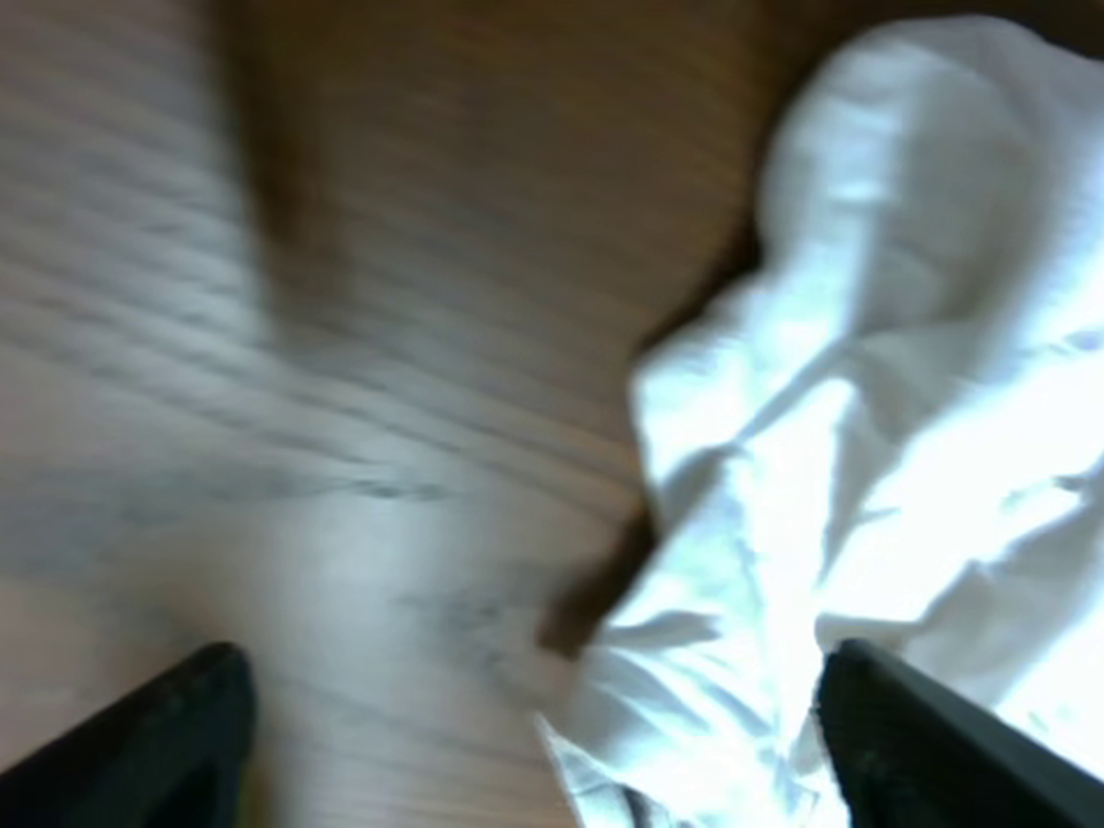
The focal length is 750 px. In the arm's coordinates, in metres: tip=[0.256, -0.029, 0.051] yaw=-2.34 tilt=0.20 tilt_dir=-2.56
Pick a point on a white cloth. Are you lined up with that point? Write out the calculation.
White cloth: at (955, 410)
Spot straight below the gripper: (475, 430)
Offset right in the image: about 0.082 m
Offset up in the image: about 0.013 m
Image right, in the arm's axes = (cos(yaw), sin(yaw)) = (cos(-2.34), sin(-2.34)) = (-0.696, -0.718)
Image up, in the arm's axes = (-sin(yaw), cos(yaw)) = (0.718, -0.696)
Move = offset right * image right + offset up * image up = 0.082 * (-0.696, -0.718) + 0.013 * (0.718, -0.696) = (-0.048, -0.068) m
Goal = tip + move = (0.256, -0.029) + (-0.048, -0.068) = (0.208, -0.097) m
Length of the move = sqrt((-0.048)^2 + (-0.068)^2) = 0.083 m
Lined up (within 0.02 m)? 0.083 >= 0.02, so no
